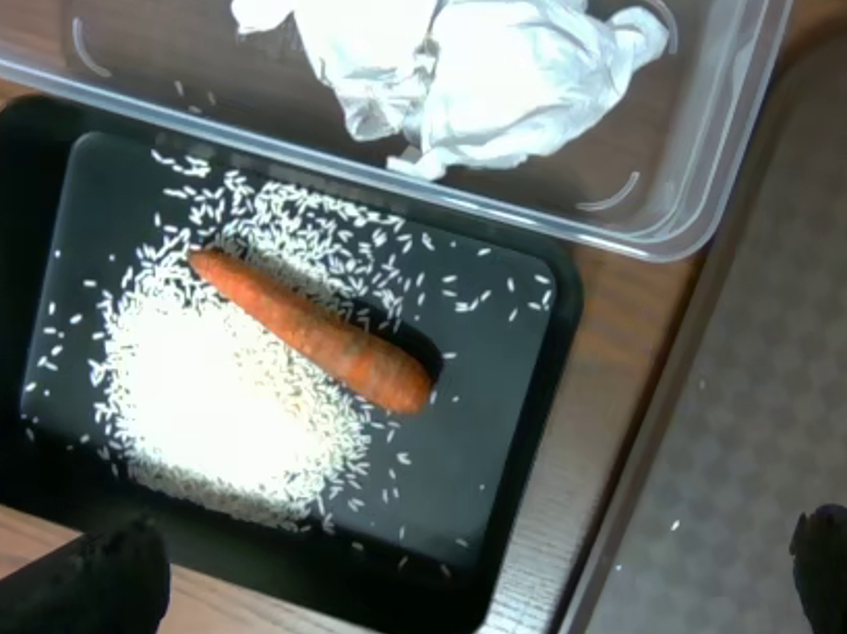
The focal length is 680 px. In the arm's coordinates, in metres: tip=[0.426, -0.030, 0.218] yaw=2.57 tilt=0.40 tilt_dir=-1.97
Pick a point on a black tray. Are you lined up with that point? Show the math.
Black tray: at (71, 179)
Where the gripper would land: (508, 347)
Gap right in the image: about -0.218 m
Gap up in the image: about 0.081 m
Image right, in the arm's axes = (cos(yaw), sin(yaw)) = (cos(2.57), sin(2.57)) = (-0.841, 0.541)
Image up, in the arm's axes = (-sin(yaw), cos(yaw)) = (-0.541, -0.841)
Move = gap right * image right + gap up * image up = -0.218 * (-0.841, 0.541) + 0.081 * (-0.541, -0.841) = (0.140, -0.186) m
Target = tip + move = (0.426, -0.030) + (0.140, -0.186) = (0.566, -0.216) m
Length of the move = sqrt(0.140^2 + (-0.186)^2) = 0.233 m
Lined up (within 0.02 m)? 0.233 >= 0.02, so no
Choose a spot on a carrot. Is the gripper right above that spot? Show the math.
Carrot: at (361, 359)
Where the gripper would land: (508, 347)
Gap right in the image: about -0.064 m
Gap up in the image: about -0.003 m
Image right, in the arm's axes = (cos(yaw), sin(yaw)) = (cos(2.57), sin(2.57)) = (-0.841, 0.541)
Image up, in the arm's axes = (-sin(yaw), cos(yaw)) = (-0.541, -0.841)
Move = gap right * image right + gap up * image up = -0.064 * (-0.841, 0.541) + (-0.003) * (-0.541, -0.841) = (0.055, -0.032) m
Target = tip + move = (0.426, -0.030) + (0.055, -0.032) = (0.481, -0.062) m
Length of the move = sqrt(0.055^2 + (-0.032)^2) = 0.064 m
Lined up (within 0.02 m)? 0.064 >= 0.02, so no
